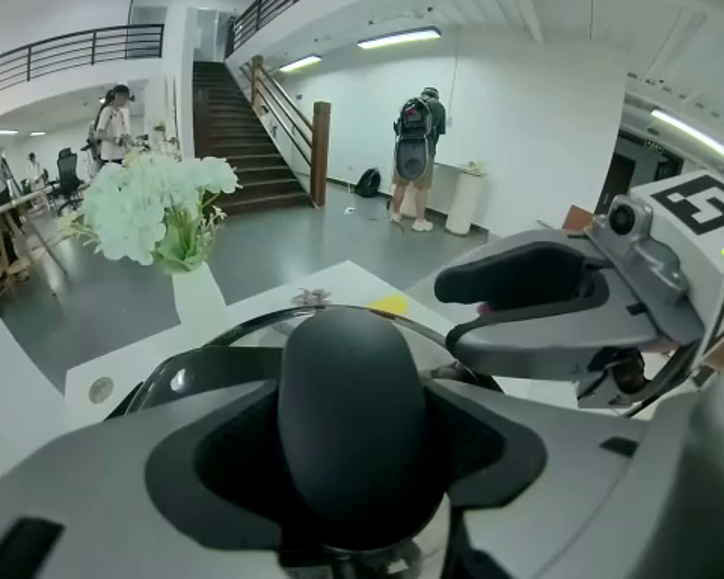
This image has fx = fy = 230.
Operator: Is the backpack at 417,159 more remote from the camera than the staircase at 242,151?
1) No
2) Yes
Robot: 1
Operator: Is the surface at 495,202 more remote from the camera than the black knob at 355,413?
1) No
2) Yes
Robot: 2
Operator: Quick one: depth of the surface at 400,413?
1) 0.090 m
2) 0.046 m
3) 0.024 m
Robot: 1
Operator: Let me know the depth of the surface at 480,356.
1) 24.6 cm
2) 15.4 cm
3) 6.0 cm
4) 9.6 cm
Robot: 4
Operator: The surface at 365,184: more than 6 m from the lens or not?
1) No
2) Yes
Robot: 1
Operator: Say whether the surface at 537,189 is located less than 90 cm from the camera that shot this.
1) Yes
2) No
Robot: 2
